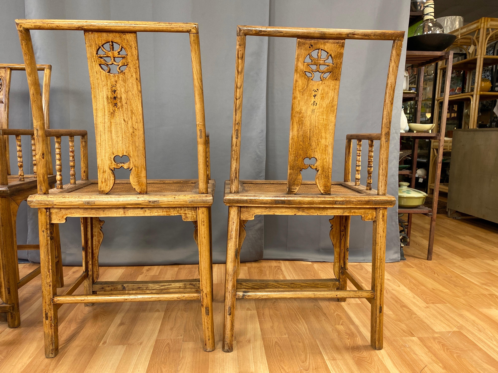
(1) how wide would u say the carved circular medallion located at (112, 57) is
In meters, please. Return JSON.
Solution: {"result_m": 0.10}
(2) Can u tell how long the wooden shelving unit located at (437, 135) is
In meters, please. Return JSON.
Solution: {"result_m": 1.11}
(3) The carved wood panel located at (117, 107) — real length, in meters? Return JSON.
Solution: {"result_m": 0.49}
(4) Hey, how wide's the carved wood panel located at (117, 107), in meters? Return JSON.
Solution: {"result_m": 0.14}
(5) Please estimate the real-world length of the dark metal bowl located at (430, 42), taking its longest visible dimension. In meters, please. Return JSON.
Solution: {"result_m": 0.26}
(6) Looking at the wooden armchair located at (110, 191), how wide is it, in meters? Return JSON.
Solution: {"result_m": 0.53}
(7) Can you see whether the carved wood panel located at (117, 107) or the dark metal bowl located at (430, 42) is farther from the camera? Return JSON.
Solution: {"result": "dark metal bowl"}
